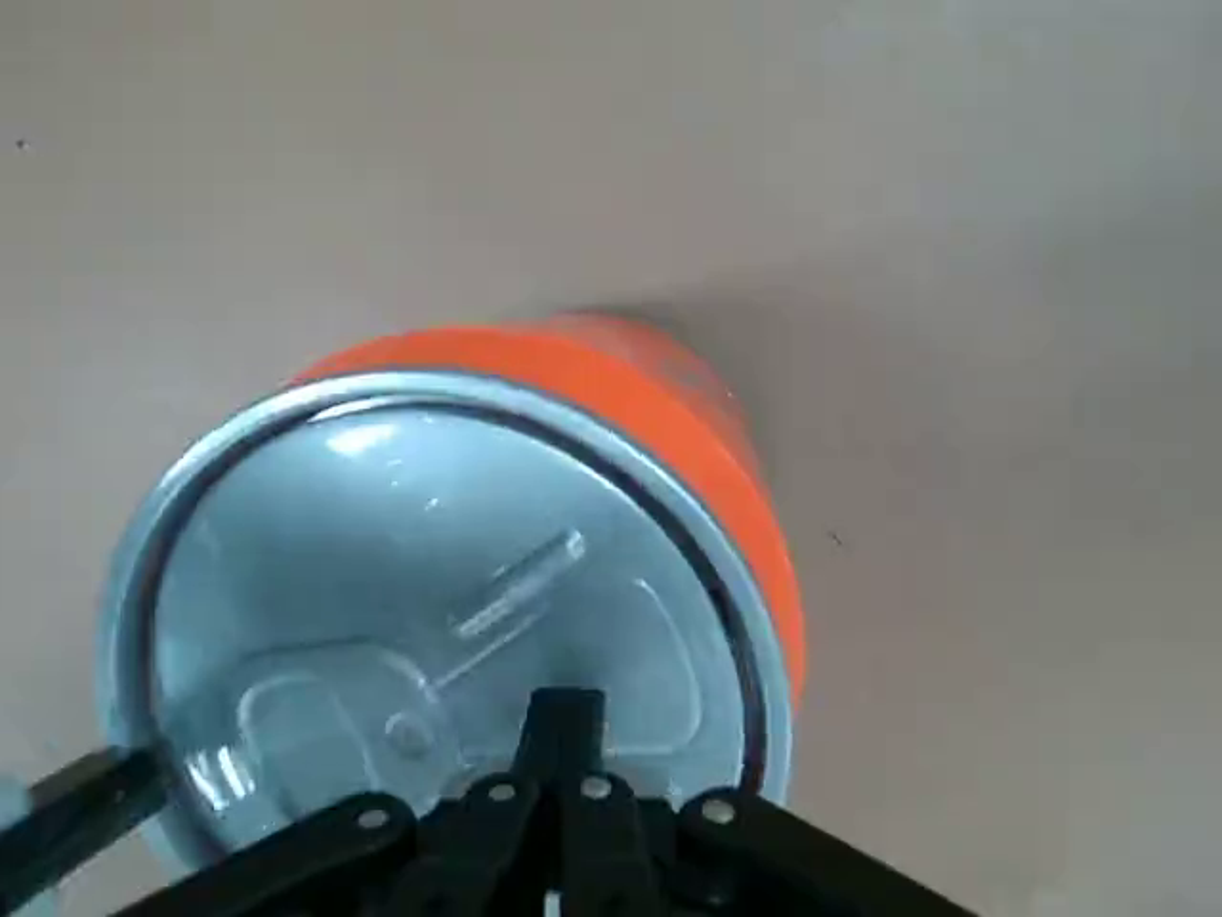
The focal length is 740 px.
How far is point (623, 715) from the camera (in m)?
0.16
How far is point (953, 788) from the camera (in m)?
0.38
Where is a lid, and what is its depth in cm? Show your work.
Pixel: (396, 568)
Endpoints: (141, 640), (707, 580)
Size in pixels = √((707 − 141)² + (640 − 580)²) = 569 px
Physical size ≈ 12.9 cm
Depth = focal length × physical size ÷ size in pixels = 740 × 12.9 ÷ 569 = 16.8 cm
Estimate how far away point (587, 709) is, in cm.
14.0
